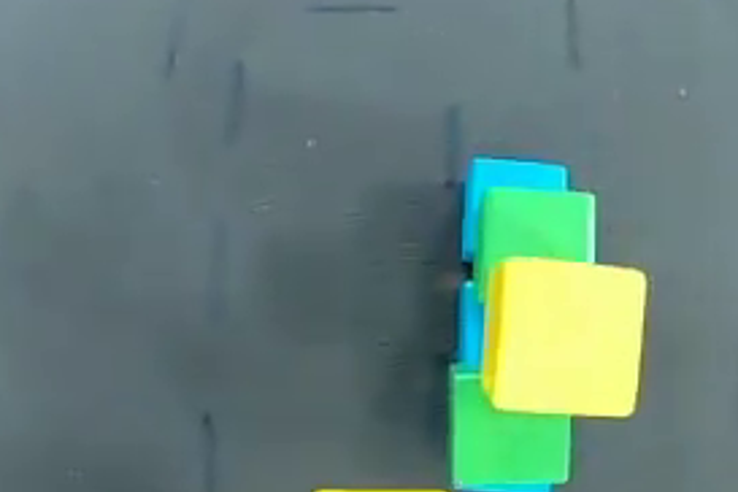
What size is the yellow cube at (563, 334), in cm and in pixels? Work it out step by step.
Physical span ~ 3.0 cm
Edge pixels: (558, 412), (569, 264)
Span in the image = sqrt((569 - 558)**2 + (412 - 264)**2) = 148 px
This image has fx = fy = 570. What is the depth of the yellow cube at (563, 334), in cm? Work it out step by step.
Distance from the camera = focal length * physical span / span in the image = 570 * 3.0 / 148 = 11.6 cm
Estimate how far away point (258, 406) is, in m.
0.204
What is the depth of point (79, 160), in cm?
21.0
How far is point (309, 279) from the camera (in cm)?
20.3
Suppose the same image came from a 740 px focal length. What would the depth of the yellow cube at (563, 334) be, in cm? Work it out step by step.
Distance from the camera = focal length * physical span / span in the image = 740 * 3.0 / 148 = 15.0 cm
